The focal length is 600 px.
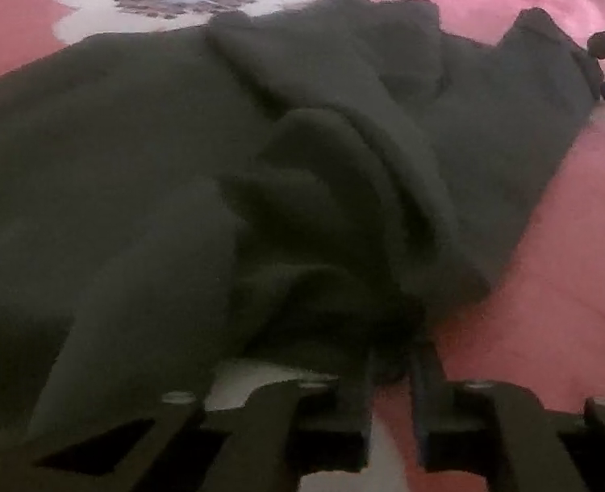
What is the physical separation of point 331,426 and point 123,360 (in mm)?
72

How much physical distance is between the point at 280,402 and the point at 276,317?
0.08 m

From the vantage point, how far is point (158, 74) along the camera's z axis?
0.949 feet

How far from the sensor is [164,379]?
150 mm

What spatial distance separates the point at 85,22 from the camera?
0.45m

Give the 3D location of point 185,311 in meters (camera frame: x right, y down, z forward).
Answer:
(-0.032, 0.018, 0.163)

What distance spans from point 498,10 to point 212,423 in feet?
1.72

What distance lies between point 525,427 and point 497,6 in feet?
1.76

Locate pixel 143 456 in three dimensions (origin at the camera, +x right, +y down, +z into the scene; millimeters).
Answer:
(-23, 29, 79)

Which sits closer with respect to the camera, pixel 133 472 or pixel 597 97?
pixel 133 472

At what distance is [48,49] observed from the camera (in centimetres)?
40.9

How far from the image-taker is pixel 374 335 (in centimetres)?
17.1

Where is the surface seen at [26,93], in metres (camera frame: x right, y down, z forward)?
(-0.136, -0.071, 0.264)

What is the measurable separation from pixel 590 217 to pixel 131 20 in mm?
380

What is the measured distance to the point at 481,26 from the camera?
0.46m

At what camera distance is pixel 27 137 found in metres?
0.24

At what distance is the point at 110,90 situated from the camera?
27.5cm

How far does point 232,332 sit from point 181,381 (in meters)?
0.02

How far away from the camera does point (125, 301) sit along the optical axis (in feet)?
0.51
